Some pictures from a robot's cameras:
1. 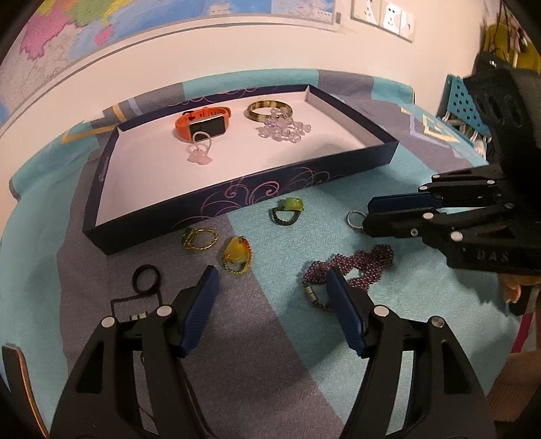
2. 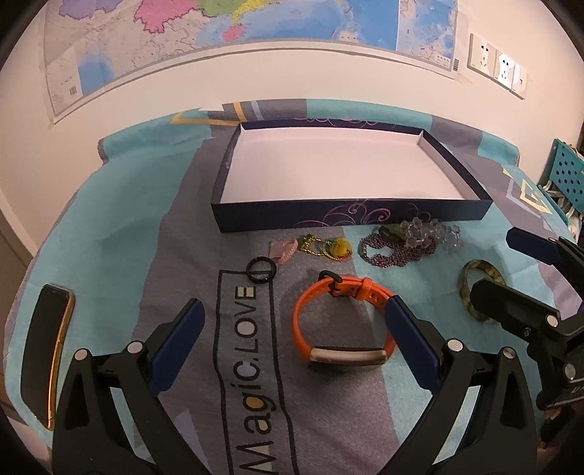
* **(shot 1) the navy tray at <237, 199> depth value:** 147 mm.
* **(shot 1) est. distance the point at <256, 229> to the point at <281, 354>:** 86 mm.
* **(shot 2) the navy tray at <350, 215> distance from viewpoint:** 184 mm.
